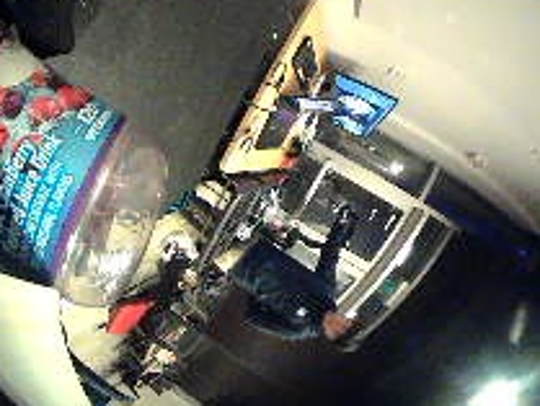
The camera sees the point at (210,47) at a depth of two hundred sixty-seven millimetres.
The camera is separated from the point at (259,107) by five hundred eighty-six millimetres.
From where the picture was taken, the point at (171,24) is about one hundred eighty-two millimetres away.
